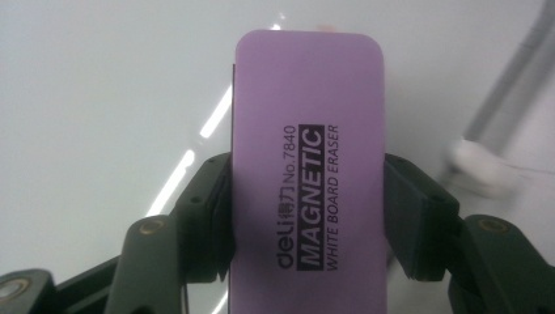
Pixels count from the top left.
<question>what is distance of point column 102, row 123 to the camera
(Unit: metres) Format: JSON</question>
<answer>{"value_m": 0.170}</answer>
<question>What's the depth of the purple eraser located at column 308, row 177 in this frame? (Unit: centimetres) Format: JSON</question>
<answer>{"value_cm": 8.4}</answer>
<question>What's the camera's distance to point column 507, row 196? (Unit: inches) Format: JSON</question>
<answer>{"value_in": 5.0}</answer>
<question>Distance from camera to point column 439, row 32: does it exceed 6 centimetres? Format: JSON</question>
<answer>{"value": true}</answer>
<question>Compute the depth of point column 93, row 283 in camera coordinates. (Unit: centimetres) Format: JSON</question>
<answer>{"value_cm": 6.1}</answer>
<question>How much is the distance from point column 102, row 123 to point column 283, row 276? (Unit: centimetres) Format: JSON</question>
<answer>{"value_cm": 14.9}</answer>
